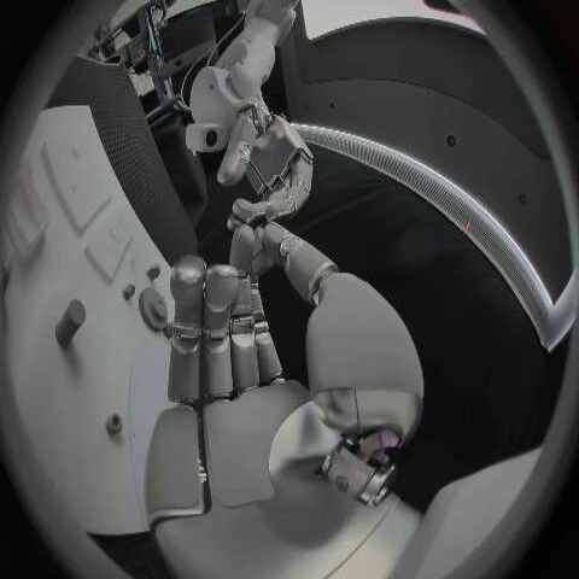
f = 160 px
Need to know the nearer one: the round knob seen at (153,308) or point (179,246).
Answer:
The round knob seen at (153,308) is in front.
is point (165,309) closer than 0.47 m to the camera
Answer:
yes
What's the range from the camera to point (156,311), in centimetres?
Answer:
I'd say 21.4 cm.
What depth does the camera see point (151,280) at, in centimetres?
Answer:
It's about 24.4 cm away.
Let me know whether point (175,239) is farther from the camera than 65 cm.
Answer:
no
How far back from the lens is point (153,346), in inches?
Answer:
About 7.7 in.
